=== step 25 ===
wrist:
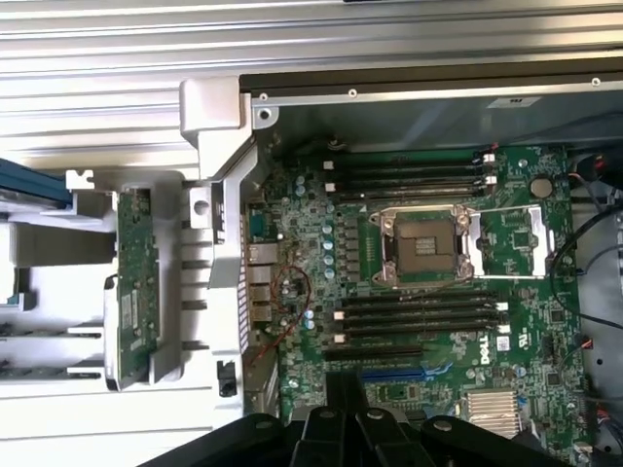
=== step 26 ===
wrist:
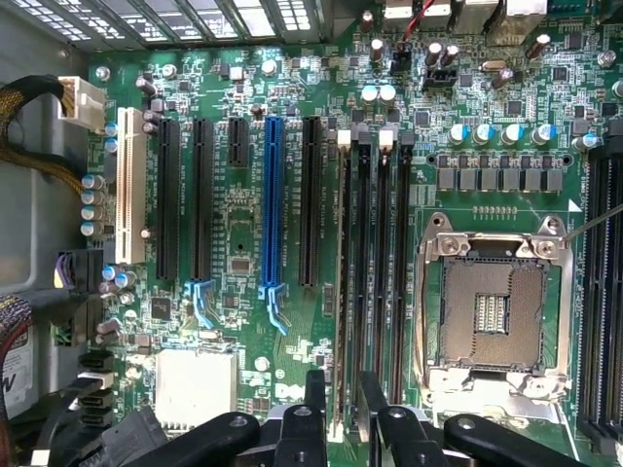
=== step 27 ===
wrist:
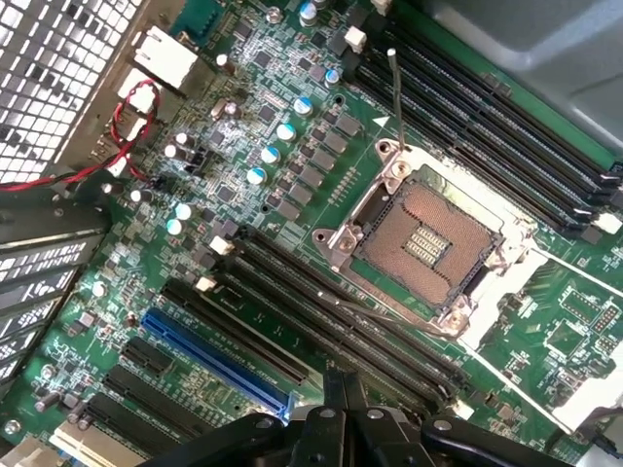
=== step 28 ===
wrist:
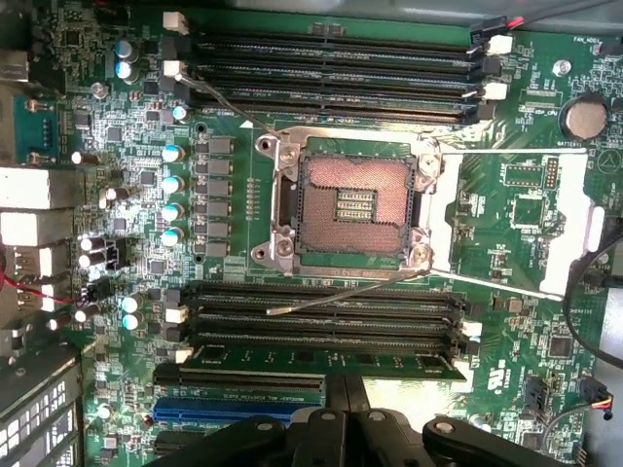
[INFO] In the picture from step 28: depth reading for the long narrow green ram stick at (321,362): 19 cm.
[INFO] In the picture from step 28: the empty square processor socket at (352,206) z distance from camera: 20 cm.
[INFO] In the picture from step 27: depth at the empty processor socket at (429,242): 20 cm.
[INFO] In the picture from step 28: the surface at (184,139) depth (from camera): 19 cm.
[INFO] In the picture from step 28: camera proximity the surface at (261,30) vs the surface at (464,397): The surface at (261,30).
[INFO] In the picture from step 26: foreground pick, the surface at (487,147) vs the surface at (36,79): The surface at (36,79).
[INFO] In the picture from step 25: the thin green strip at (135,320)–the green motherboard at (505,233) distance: 34 cm.
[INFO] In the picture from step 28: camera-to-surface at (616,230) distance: 20 cm.
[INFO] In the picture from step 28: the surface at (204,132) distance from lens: 19 cm.
